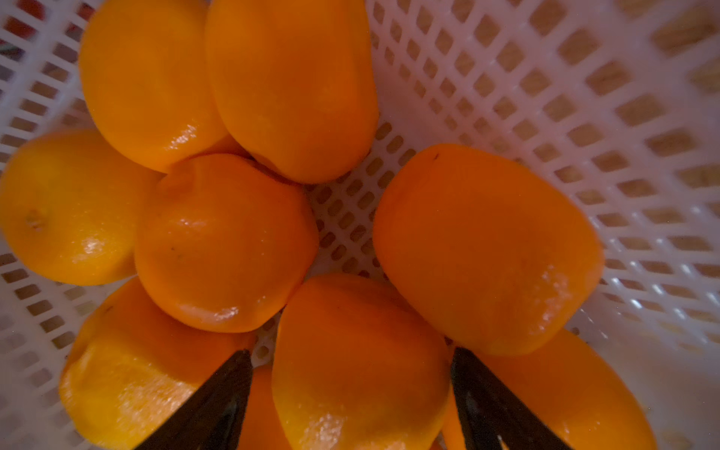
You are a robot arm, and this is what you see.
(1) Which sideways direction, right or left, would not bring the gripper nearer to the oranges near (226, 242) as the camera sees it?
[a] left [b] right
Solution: [b]
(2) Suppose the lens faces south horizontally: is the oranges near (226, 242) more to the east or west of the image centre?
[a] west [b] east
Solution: [b]
